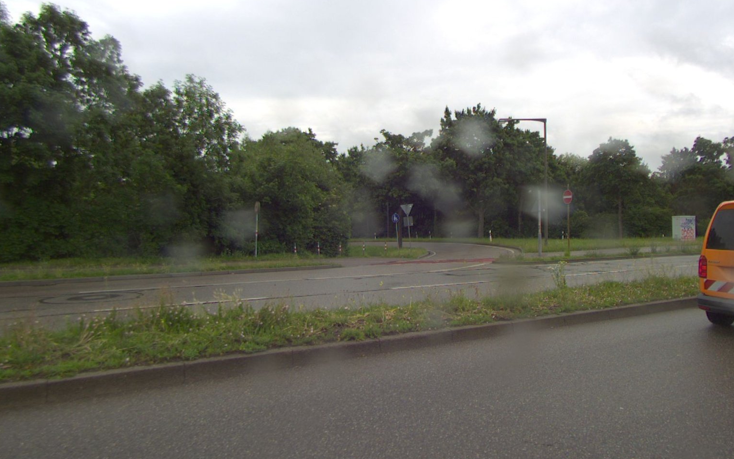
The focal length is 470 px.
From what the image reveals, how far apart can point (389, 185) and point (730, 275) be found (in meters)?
32.9

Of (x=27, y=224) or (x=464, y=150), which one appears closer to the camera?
(x=27, y=224)

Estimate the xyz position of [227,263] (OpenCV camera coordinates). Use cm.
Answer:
(-523, 124, 1814)

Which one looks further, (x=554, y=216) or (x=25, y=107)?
(x=554, y=216)

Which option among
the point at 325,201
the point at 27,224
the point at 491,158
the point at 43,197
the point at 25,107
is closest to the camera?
the point at 25,107

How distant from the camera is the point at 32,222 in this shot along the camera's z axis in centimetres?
1818

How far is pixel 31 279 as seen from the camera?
558 inches

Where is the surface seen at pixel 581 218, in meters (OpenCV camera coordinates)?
(26.92, -1.29, 58.34)

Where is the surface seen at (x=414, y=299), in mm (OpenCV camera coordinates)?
(687, 958, 6774)

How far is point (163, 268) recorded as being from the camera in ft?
54.2

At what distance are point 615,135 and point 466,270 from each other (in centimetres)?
5013

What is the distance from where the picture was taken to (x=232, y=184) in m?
26.1

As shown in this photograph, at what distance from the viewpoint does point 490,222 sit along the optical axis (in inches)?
2524

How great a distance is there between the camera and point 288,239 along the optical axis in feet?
90.6

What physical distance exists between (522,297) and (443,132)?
1711 inches

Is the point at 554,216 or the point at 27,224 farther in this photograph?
the point at 554,216

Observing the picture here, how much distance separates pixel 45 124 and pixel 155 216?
18.2ft

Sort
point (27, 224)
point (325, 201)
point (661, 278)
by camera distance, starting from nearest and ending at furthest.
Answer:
point (661, 278) < point (27, 224) < point (325, 201)

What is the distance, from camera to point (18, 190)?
17958 mm

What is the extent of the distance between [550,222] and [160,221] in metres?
50.4

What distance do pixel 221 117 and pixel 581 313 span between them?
18732mm

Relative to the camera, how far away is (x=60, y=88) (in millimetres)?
17956

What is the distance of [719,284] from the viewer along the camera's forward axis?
5333 mm
